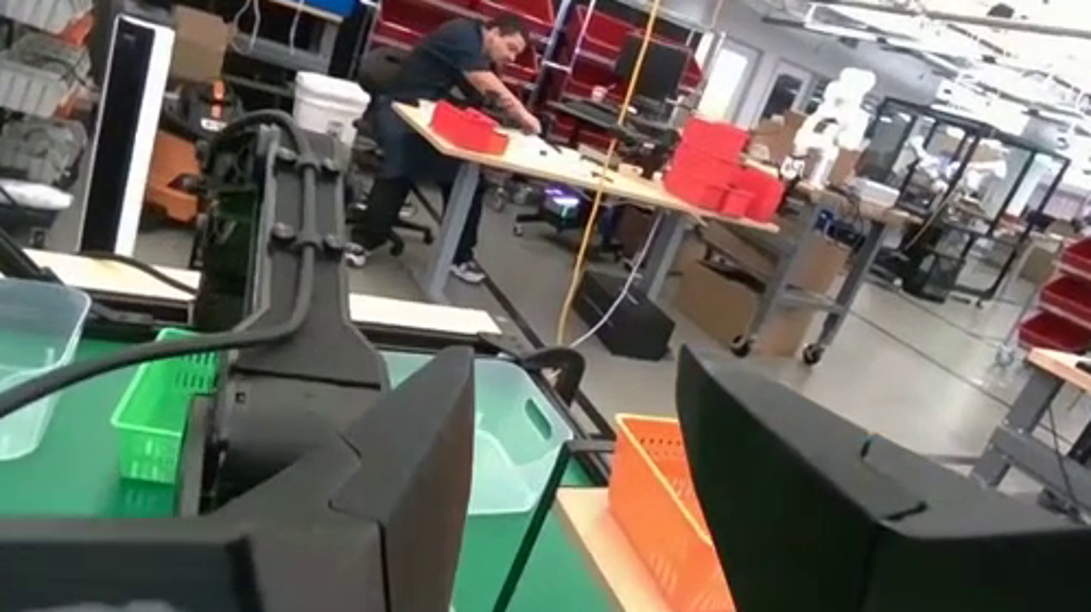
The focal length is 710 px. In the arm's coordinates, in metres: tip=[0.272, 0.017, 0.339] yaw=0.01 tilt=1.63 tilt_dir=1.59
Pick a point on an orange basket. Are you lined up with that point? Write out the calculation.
Orange basket: pixel (657, 510)
Going straight down, the gripper lands: below the image
Offset right in the image ≈ 0.121 m
Offset up in the image ≈ 0.222 m
Image right, in the arm's axes = (cos(yaw), sin(yaw)) = (cos(0.01), sin(0.01)) = (1.000, 0.010)
Image up, in the arm's axes = (-sin(yaw), cos(yaw)) = (-0.010, 1.000)
Move = offset right × image right + offset up × image up = 0.121 × (1.000, 0.010) + 0.222 × (-0.010, 1.000) = (0.119, 0.223) m
New position = tip + move = (0.272, 0.017) + (0.119, 0.223) = (0.391, 0.240) m
Length of the move = √(0.119² + 0.223²) = 0.253 m
Lined up (within 0.02 m)? 0.253 ≥ 0.02, so no
